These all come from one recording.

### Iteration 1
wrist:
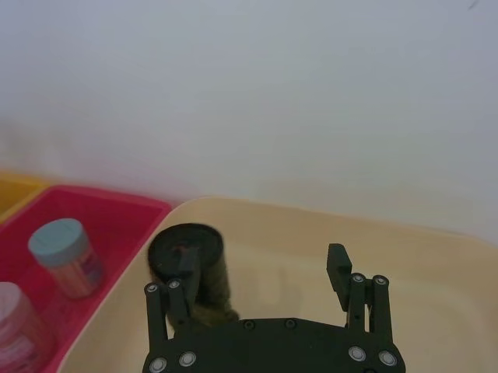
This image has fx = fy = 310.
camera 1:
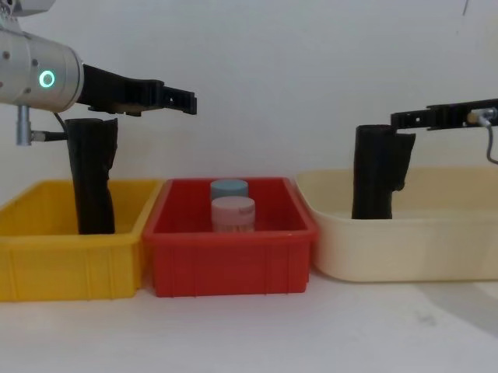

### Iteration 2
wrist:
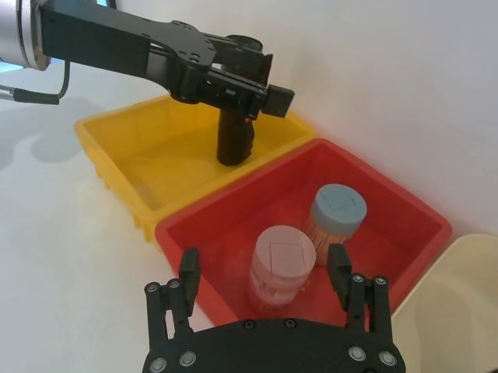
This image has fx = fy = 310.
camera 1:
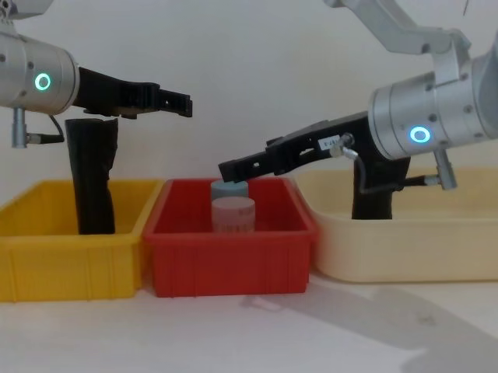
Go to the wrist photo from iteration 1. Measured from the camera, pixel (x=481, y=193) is 23.6 cm away.
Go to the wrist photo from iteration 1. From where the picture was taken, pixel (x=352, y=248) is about 30.4 cm away.
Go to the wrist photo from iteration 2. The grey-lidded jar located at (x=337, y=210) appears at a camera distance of 26.7 cm.
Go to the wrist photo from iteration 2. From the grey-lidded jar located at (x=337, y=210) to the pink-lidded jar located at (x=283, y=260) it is 7.5 cm.
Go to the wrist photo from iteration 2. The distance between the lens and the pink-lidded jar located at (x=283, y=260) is 22.5 cm.
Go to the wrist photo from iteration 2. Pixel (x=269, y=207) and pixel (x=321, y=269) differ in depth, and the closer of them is pixel (x=321, y=269).
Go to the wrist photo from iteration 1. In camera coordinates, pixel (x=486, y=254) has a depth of 25.2 cm.
